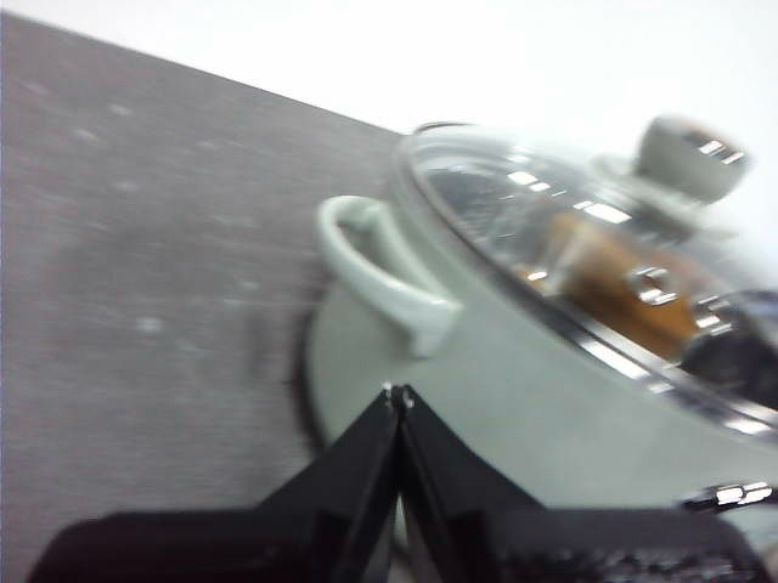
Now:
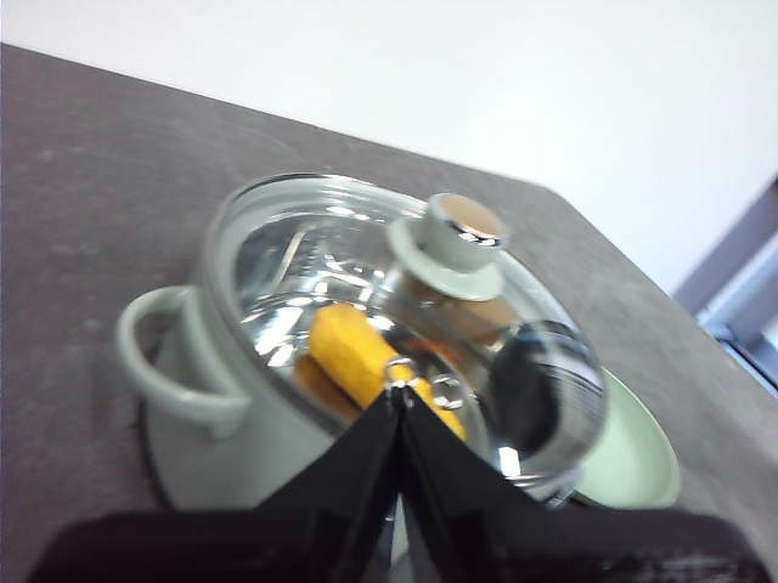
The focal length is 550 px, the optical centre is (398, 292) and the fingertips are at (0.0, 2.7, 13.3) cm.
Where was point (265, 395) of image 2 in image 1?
[485, 294]
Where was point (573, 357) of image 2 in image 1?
out of view
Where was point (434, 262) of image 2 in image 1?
[662, 188]
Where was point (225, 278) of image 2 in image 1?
[427, 184]
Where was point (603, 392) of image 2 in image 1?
out of view
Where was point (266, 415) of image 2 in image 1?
[483, 324]
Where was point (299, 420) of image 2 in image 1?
[528, 325]
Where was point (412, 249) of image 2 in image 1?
[632, 176]
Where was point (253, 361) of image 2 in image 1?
[472, 251]
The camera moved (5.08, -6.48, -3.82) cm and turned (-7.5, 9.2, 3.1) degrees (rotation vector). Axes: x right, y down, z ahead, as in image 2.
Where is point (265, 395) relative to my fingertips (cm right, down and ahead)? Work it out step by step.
In image 1: (485, 294)
Lens distortion: small
Corrected for the turn = (485, 294) rotated by (7.5, -9.2, -3.1) degrees = (394, 220)
Parallax in y = 220 - 395 = -175 px
Pixels from centre = 220 - 292 = -72 px
Depth = (focal length × move down - pixels from centre × move ahead) / parallax = (550 × (-6.48) - (-72) × (-3.82)) / (-175) = (-3564 - 275.04) / (-175) = -3839.04 / (-175) = 21.9 cm
Right of the camera = (x - centre x) × depth / focal length = (265 - 398) × 21.9 / 550 = -5.3 cm
Down from the camera = (y - centre y) × depth / focal length = (395 - 292) × 21.9 / 550 = 4.1 cm
From the fingertips = (right, down, depth) - fingertips = (-5.3, 4.1, 21.9) - (0.0, 2.7, 13.3) = (-5.3, 1.4, 8.6) cm
Between the fingers? no
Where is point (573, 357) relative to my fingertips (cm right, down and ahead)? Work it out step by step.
In image 1: out of view, so can't triangulate
Depth by eye ≈ 33.5 cm
Right of the camera = (x - centre x) × depth / focal length = (573 - 398) × 33.5 / 550 = 10.7 cm
Down from the camera = (y - centre y) × depth / focal length = (357 - 292) × 33.5 / 550 = 4.0 cm
From the fingertips = (right, down, depth) - fingertips = (10.7, 4.0, 33.5) - (0.0, 2.7, 13.3) = (10.7, 1.3, 20.2) cm
Between the fingers? no
